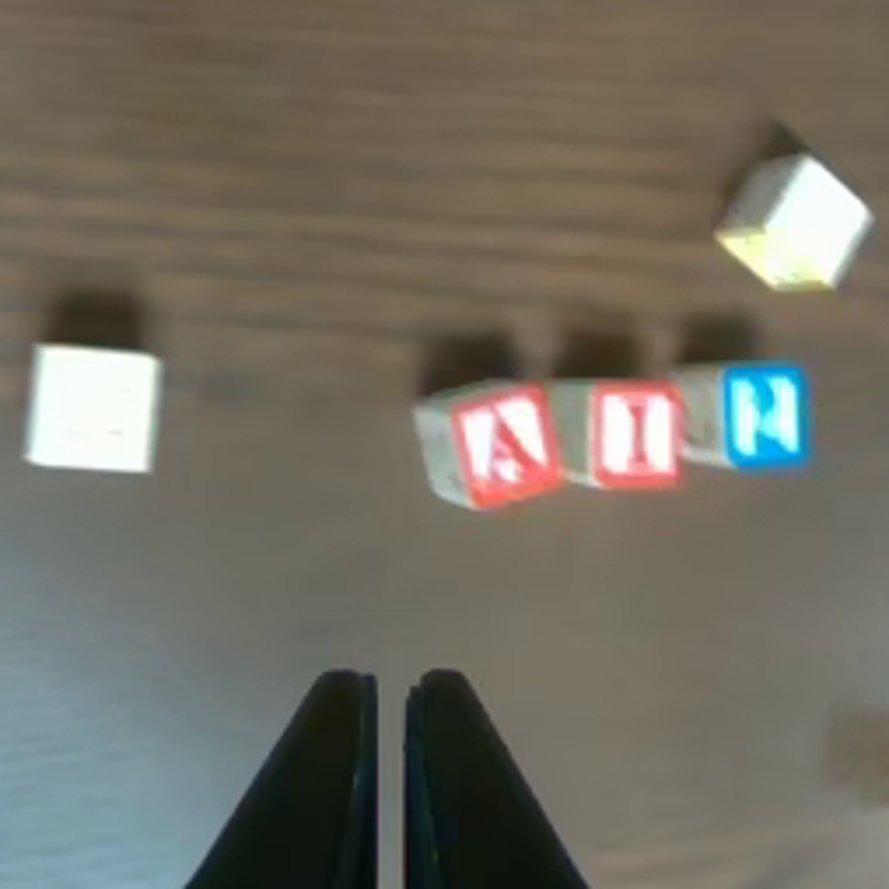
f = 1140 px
Any idea how wide the plain white block at column 89, row 432 is? Round it.
Answer: 3 centimetres
Along the viewing direction, how far away is the plain white block at column 89, row 432? Round it.
Answer: 29 centimetres
